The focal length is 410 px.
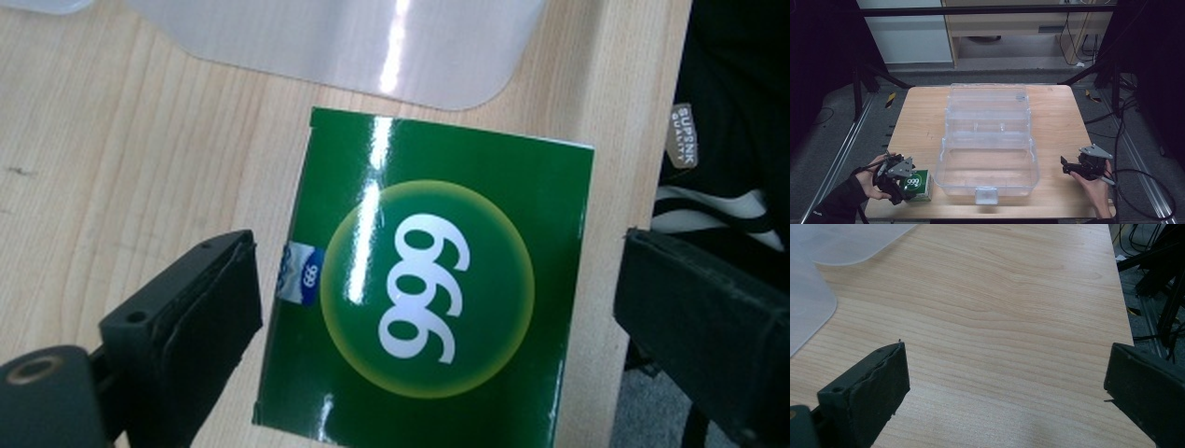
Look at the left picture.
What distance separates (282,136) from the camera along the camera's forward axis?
7.62 inches

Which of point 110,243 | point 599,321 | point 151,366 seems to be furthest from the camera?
point 110,243

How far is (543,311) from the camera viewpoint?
10.1 cm

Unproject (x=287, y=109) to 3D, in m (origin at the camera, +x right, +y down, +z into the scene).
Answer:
(-0.052, -0.055, 0.195)

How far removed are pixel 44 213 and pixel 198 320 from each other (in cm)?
19.2

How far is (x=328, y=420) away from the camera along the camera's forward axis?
0.103m

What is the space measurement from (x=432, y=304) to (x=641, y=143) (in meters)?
0.140

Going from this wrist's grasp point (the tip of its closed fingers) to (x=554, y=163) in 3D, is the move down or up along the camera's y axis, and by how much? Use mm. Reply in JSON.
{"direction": "up", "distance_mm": 23}

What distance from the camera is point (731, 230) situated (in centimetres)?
29.5

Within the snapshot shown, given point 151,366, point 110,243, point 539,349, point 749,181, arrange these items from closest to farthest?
point 151,366
point 539,349
point 110,243
point 749,181

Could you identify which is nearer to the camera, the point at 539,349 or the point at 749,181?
the point at 539,349

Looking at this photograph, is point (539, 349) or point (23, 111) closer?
point (539, 349)

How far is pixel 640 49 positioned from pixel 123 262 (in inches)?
10.39

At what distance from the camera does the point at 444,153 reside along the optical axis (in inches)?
4.23

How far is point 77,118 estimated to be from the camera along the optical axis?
0.668 feet

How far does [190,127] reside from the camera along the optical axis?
0.198 metres

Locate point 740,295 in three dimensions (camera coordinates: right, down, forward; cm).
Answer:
(5.5, 1.1, 6.4)

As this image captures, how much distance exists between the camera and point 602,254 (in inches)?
6.99

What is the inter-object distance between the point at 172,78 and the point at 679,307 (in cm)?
22.6

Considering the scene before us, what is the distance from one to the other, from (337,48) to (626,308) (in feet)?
0.557

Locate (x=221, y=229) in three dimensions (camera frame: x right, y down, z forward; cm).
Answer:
(-8.3, 0.2, 19.1)

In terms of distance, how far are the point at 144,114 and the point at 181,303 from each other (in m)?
0.174

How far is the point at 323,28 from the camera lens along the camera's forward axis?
0.651 ft

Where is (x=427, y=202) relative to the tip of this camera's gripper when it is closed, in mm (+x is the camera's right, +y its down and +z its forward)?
(-1, -13, -8)

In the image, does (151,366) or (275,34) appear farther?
(275,34)

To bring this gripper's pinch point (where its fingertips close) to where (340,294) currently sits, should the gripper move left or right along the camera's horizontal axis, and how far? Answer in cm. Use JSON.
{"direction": "left", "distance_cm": 2.4}

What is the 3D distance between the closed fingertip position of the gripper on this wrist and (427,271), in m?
0.011
